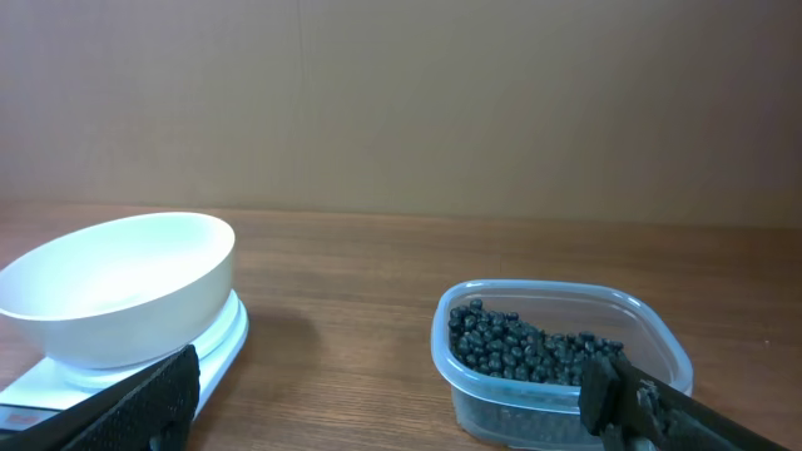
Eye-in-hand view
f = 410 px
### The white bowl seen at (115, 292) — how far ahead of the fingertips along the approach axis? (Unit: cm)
23.8

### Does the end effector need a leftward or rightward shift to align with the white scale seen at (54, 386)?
left

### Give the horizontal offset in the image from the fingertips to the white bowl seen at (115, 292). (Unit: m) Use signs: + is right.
-0.260

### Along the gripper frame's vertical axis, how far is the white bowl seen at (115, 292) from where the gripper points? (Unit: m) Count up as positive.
-0.140

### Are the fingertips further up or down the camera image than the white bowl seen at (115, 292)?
Down

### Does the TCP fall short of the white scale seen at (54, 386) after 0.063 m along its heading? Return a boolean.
True

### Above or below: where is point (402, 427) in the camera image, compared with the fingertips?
Below

